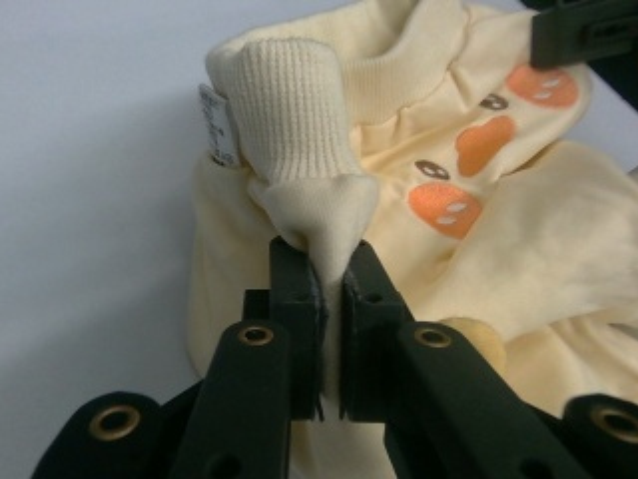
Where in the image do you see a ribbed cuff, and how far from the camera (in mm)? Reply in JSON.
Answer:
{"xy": [286, 110], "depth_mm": 87}

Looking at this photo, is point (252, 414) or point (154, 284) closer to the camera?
point (252, 414)

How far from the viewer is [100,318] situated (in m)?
0.13

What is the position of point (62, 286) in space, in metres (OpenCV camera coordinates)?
(-0.082, 0.015, 0.131)

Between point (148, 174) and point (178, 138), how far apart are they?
25 millimetres

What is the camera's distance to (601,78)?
477mm

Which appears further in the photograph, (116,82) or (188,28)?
(188,28)

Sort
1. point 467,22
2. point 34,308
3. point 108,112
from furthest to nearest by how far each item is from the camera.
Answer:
point 467,22, point 108,112, point 34,308

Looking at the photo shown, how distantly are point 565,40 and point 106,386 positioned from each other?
0.762 ft

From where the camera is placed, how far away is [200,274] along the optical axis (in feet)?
0.47

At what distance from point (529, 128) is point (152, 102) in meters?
0.17

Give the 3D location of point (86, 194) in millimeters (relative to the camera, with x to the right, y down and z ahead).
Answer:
(-85, -16, 150)

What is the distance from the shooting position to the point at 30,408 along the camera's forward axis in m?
0.11

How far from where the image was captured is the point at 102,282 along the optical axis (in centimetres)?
13.8

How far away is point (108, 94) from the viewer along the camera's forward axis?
0.18 m

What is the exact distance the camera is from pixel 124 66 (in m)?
0.19

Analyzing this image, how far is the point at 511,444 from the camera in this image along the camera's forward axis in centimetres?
5.1

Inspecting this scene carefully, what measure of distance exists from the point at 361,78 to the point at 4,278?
146 millimetres
